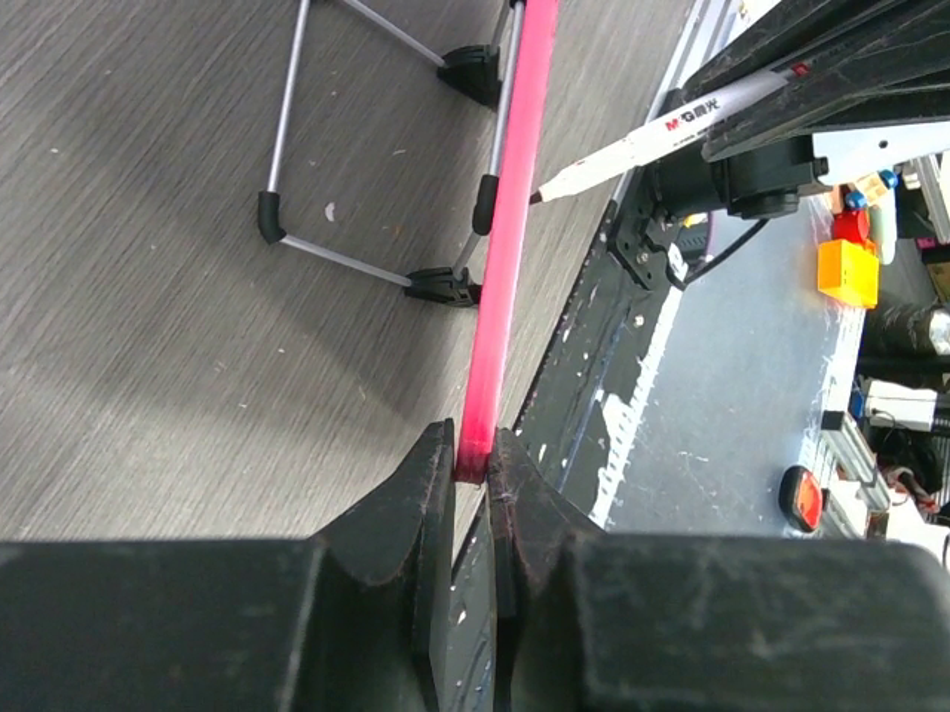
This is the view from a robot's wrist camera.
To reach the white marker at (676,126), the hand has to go right.
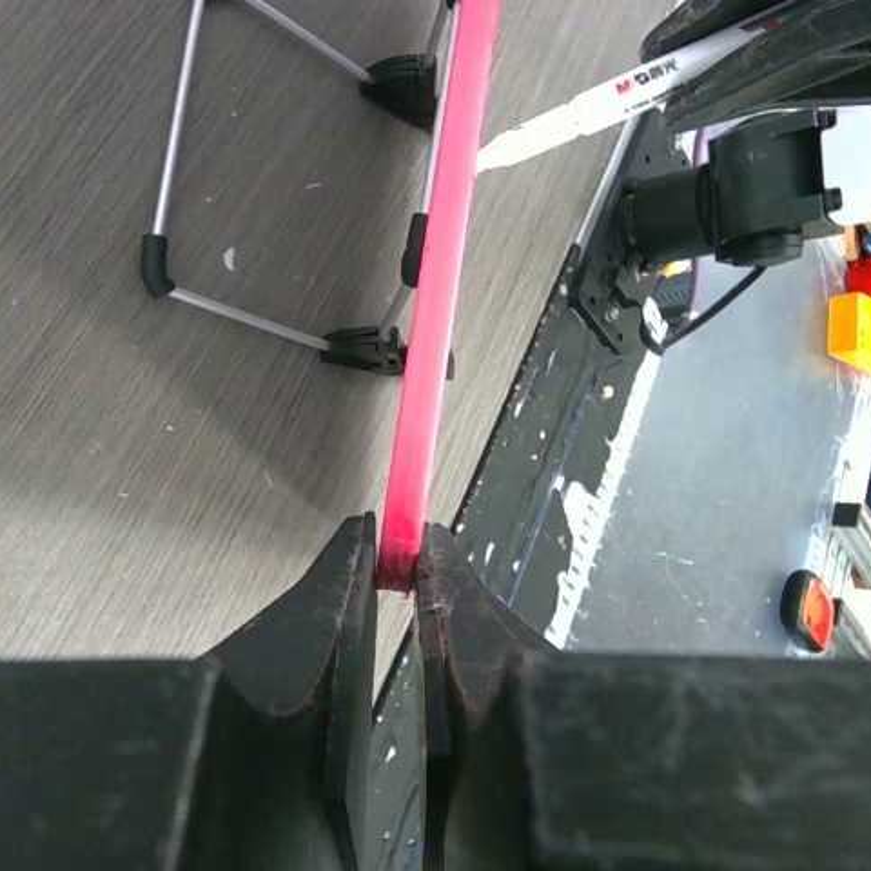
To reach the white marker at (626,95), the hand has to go right.
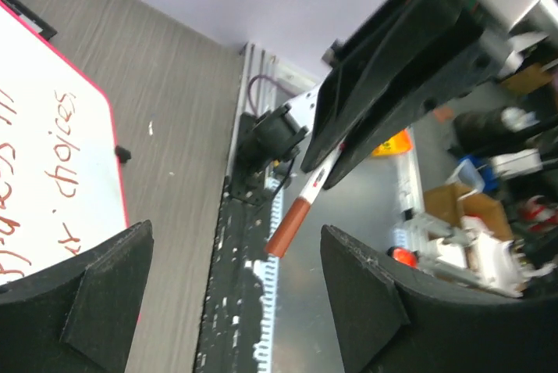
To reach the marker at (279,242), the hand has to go right.
